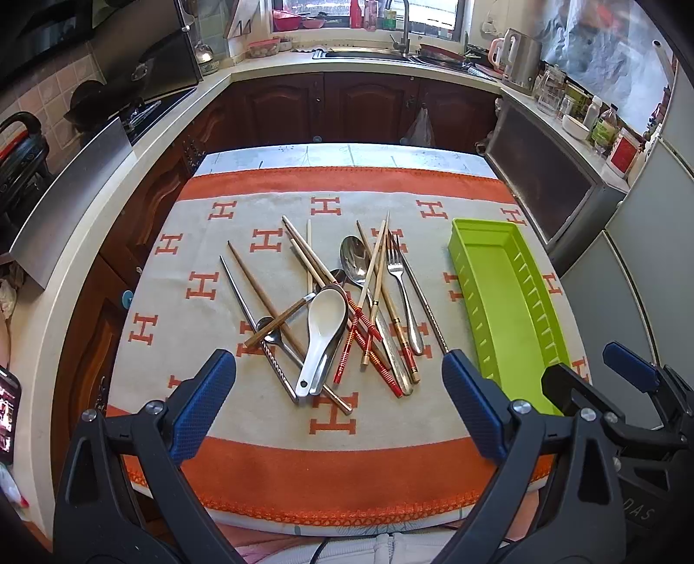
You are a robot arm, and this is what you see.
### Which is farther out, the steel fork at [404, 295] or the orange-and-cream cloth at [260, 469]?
The steel fork.

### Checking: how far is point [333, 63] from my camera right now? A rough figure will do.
73 centimetres.

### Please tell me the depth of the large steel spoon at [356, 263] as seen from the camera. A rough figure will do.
33 centimetres.

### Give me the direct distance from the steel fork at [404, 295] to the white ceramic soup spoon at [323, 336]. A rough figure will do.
11 centimetres.

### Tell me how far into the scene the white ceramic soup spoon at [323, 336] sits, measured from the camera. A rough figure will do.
28 centimetres.

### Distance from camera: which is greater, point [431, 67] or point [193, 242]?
Point [431, 67].

